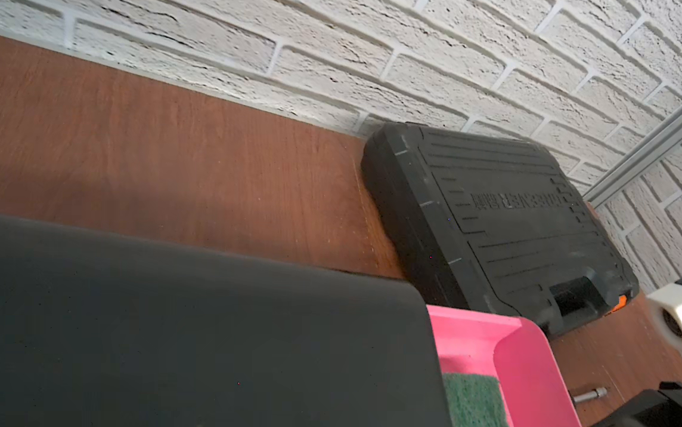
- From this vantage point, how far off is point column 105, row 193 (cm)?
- roughly 36.5 cm
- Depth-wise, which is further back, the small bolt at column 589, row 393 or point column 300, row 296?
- the small bolt at column 589, row 393
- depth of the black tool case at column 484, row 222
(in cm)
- roughly 42.4 cm
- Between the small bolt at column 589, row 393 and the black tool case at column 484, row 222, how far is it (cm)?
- roughly 24.2 cm
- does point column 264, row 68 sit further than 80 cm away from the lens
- nope
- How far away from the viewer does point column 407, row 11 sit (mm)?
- roughly 452 mm
